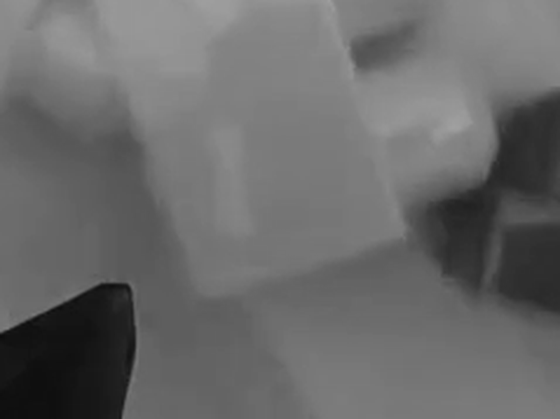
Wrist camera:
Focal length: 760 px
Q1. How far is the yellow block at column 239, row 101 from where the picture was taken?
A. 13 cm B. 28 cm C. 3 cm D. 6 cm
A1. A

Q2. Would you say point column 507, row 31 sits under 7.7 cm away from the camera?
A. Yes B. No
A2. B

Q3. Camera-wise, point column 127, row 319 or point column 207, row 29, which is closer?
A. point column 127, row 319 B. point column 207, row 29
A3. A

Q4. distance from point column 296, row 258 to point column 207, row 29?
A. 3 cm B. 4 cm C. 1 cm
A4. B

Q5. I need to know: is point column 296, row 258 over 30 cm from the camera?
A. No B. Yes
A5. A

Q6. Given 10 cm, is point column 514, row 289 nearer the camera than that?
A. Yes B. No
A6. B

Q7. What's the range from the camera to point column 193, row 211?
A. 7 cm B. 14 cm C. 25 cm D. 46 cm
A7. B

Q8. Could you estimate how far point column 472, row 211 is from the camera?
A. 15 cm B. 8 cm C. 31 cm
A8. A

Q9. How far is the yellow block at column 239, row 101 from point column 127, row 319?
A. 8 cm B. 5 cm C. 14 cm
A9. B

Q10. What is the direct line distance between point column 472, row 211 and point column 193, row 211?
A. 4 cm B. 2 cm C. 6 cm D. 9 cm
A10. C

